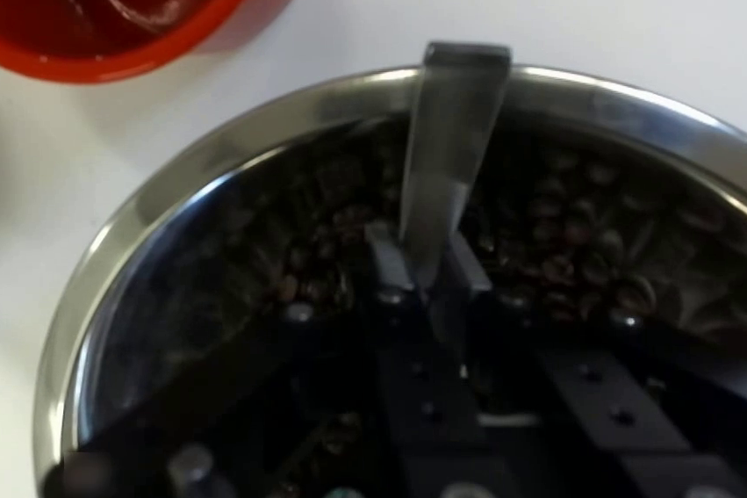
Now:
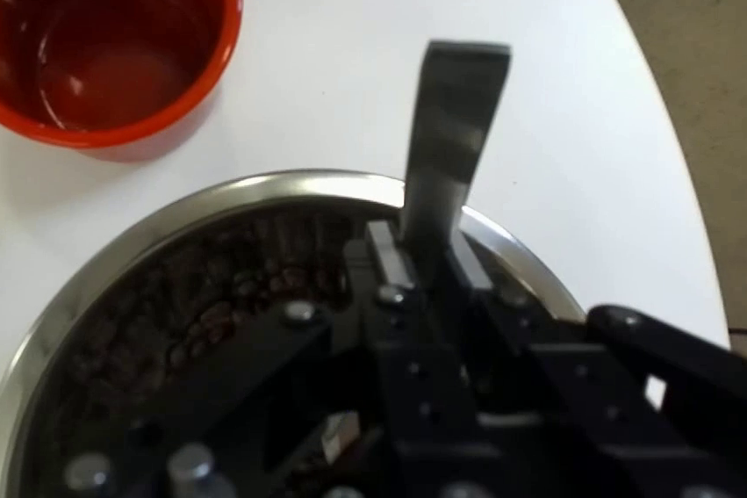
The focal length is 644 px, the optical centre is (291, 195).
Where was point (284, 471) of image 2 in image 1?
on the gripper
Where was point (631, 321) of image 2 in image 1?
on the gripper
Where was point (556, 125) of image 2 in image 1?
out of view
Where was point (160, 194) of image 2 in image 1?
[261, 91]
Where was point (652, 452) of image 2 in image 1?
on the gripper
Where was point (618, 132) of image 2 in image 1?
out of view
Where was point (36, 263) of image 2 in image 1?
[132, 188]
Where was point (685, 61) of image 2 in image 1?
out of view
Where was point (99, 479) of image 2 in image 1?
on the gripper
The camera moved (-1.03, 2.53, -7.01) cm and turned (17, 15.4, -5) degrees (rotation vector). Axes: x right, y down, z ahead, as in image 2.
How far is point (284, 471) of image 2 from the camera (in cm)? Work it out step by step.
Same point in image 1: it moves with the camera, so can't triangulate
Depth by eye ≈ 11.2 cm
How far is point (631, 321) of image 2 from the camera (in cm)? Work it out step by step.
Same point in image 1: it moves with the camera, so can't triangulate
Depth by eye ≈ 12.0 cm
